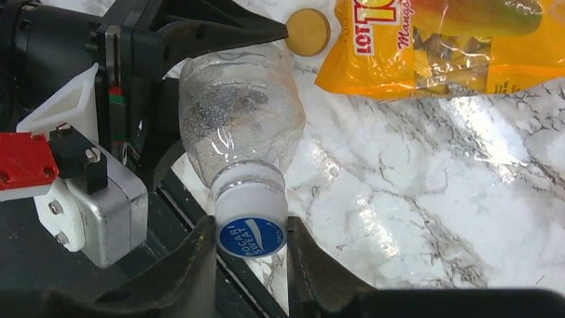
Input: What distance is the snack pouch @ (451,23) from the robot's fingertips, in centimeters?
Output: 19.7 centimeters
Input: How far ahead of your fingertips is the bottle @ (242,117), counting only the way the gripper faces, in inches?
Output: 2.3 inches
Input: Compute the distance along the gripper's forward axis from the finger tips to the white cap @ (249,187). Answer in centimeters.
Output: 0.5 centimeters
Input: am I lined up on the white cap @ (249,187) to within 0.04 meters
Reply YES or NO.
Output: YES
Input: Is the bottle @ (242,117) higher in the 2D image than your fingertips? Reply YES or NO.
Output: YES
